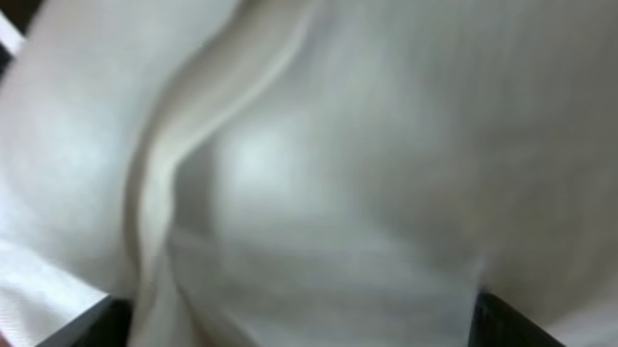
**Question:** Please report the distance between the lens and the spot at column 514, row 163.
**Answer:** about 8.6 centimeters

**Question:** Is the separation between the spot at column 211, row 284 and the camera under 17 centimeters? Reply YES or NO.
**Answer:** YES

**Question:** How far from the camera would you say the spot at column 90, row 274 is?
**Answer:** about 9.1 centimeters

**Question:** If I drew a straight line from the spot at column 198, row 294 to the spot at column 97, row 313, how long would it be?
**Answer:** about 1.7 centimeters

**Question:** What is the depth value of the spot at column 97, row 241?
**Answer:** about 8.8 centimeters

